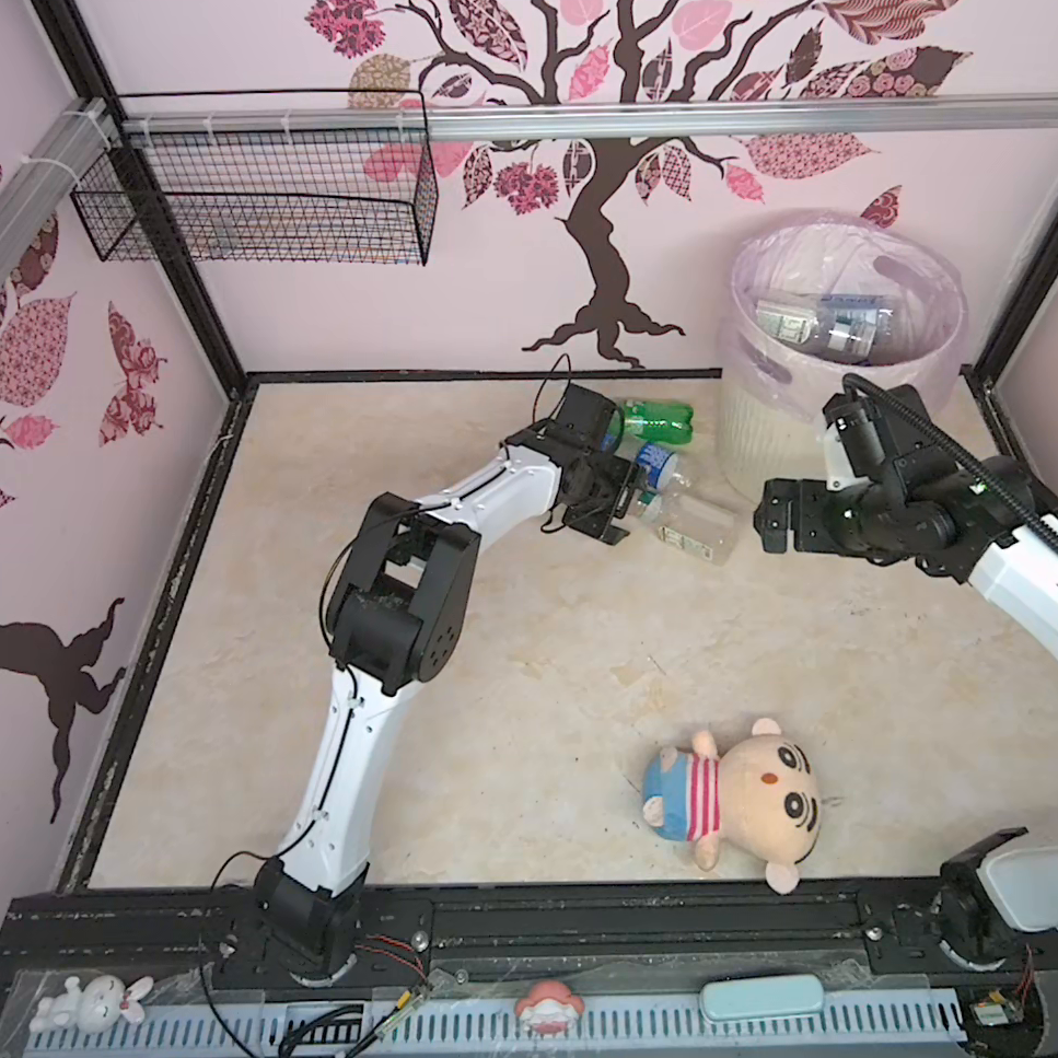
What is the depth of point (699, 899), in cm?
78.5
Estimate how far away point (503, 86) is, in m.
0.932
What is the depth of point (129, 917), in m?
0.776
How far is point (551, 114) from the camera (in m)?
0.952
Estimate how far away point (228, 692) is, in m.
0.913
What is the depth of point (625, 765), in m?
0.860
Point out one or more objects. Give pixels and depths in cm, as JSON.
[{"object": "black base rail", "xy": [589, 975], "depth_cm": 73.6}, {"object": "cartoon boy plush doll", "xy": [757, 799], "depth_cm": 76.3}, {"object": "black wire basket", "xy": [245, 171], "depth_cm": 95.1}, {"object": "teal eraser block", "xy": [798, 991], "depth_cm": 69.3}]
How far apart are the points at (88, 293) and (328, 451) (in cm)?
36.7
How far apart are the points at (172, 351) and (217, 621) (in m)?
0.387
